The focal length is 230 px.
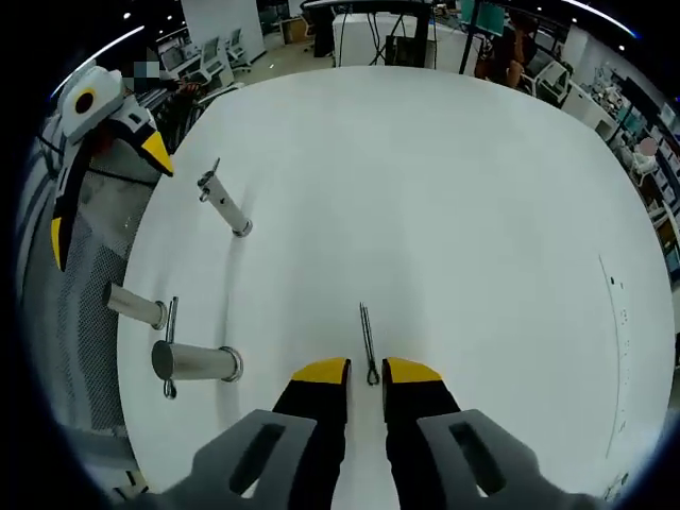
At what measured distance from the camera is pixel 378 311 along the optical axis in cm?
14.0

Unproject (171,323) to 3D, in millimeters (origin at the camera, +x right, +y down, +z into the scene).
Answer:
(-89, 31, 80)

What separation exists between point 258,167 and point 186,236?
10.0 cm

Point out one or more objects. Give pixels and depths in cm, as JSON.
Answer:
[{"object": "loose cotter pin", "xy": [368, 338], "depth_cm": 13.2}]

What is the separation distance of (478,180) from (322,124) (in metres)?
0.181

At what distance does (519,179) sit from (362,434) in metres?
0.275

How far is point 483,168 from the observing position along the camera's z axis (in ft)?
0.630

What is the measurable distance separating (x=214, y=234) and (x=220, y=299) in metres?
0.062

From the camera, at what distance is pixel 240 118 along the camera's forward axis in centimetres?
25.5

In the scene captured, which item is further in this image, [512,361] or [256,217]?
[256,217]

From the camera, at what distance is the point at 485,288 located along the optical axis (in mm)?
142

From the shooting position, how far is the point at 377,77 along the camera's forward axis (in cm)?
29.2

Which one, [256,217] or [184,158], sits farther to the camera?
[184,158]

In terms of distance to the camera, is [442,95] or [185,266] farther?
[442,95]

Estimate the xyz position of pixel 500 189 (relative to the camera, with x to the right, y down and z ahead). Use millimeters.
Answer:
(144, -70, 180)

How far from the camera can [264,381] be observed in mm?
122

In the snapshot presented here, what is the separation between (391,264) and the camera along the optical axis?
0.153 m

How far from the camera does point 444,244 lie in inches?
6.20
